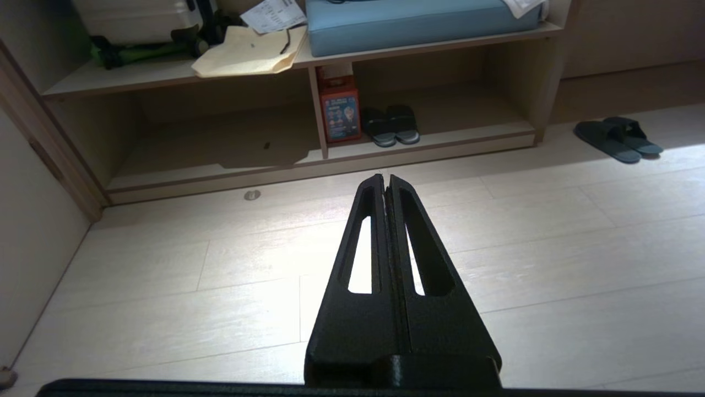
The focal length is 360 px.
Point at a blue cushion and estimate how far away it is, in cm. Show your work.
Pixel: (353, 26)
Endpoints: (308, 28), (535, 28)
Span in the image = 535 - 308 = 227 px
Actual span ≈ 70.5 cm
Distance from the camera = focal length * actual span / span in the image = 360 * 70.5 / 227 = 111.8 cm
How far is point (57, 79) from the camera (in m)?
1.126
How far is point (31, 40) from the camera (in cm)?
105.5
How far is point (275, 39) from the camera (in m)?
1.255
